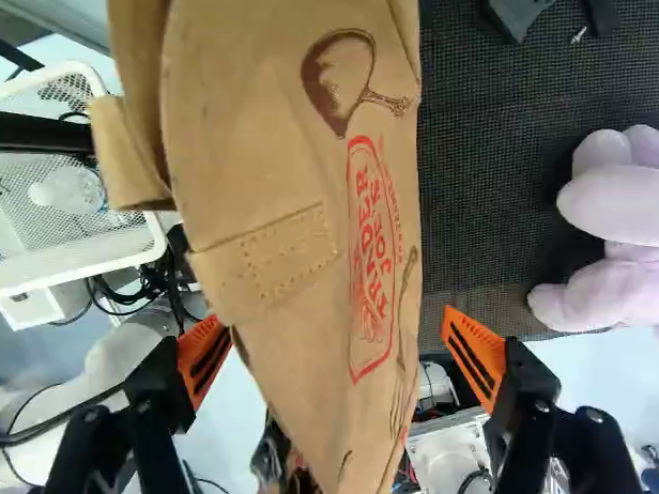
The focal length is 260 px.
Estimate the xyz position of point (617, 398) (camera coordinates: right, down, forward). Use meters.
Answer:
(1.532, 0.803, 1.205)

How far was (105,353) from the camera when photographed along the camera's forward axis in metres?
0.383

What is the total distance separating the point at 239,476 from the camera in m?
1.437

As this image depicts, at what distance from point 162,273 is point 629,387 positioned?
214.7 centimetres

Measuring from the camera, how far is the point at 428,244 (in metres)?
0.380

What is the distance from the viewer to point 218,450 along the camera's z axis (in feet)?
4.526

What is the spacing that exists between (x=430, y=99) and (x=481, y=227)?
189 millimetres

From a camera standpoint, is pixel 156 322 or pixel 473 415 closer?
pixel 156 322

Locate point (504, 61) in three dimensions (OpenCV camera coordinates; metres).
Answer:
(0.214, -0.227, 0.308)

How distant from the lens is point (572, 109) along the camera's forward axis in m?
0.317

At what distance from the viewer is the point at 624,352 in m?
1.130

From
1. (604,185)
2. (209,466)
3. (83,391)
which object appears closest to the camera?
(604,185)

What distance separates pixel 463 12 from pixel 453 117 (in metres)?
0.111

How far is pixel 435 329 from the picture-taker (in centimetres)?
42.0

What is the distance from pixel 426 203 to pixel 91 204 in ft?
1.511

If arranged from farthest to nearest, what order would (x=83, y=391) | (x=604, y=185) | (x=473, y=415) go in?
(x=473, y=415) > (x=83, y=391) > (x=604, y=185)

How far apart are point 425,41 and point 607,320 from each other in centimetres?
41.7

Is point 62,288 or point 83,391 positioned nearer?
point 83,391

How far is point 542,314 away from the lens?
365 mm

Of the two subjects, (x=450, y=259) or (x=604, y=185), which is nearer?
(x=604, y=185)

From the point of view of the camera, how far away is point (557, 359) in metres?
1.154

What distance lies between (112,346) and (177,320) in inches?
4.97

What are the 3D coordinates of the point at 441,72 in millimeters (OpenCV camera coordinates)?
(137, -214, 315)
